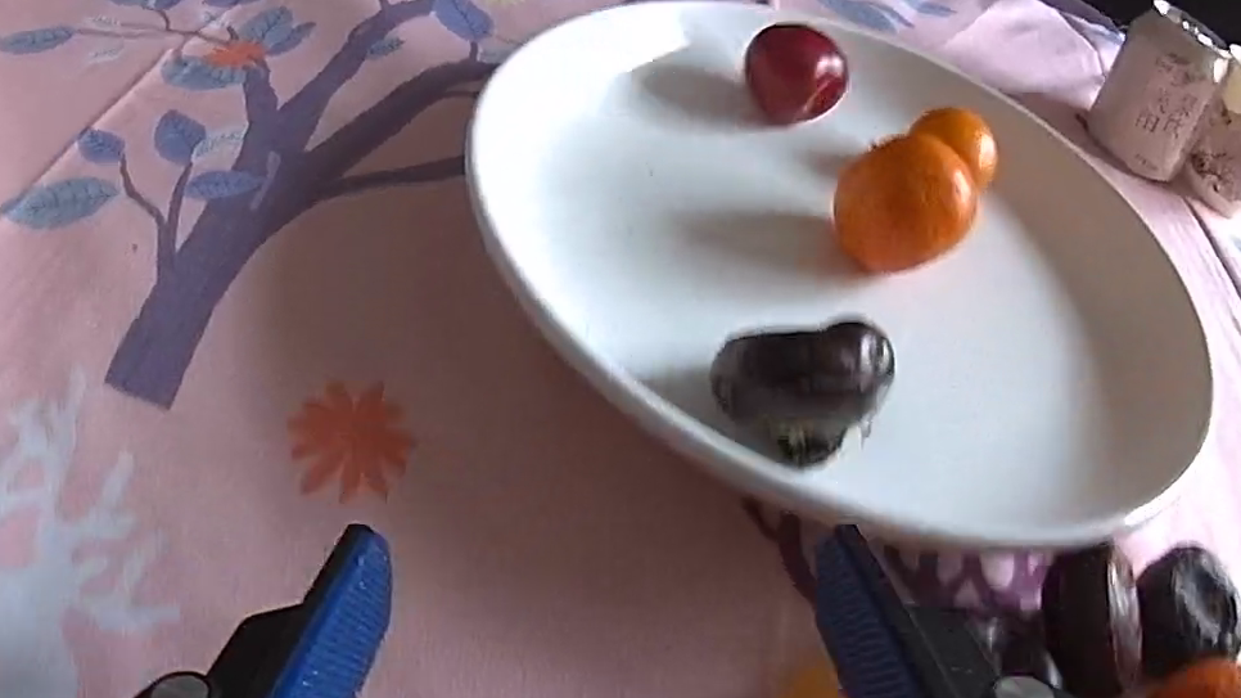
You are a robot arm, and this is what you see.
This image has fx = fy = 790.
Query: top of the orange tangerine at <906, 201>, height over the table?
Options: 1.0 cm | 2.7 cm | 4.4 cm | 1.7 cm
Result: 4.4 cm
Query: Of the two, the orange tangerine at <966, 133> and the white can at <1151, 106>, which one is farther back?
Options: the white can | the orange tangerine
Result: the white can
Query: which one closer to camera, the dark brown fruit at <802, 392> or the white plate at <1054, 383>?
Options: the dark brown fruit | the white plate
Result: the dark brown fruit
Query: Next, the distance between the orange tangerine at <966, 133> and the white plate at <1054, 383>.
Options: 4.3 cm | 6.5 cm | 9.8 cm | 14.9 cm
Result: 9.8 cm
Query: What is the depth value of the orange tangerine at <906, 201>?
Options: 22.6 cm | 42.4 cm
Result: 22.6 cm
